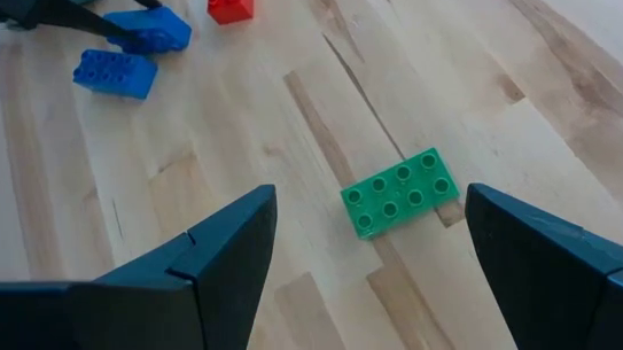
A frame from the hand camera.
I'm curious, is the blue block at pixel x=116, y=74 wider than 5 centimetres? Yes or no?
No.
In the image, should the green block at pixel x=389, y=199 move up or down to reach the blue block at pixel x=116, y=74?
Up.
Compared with 5 centimetres, is the green block at pixel x=389, y=199 narrower? Yes or no?
Yes.
What horizontal direction, left or right, takes the green block at pixel x=389, y=199 to the blue block at pixel x=116, y=74 in this picture?
Left.
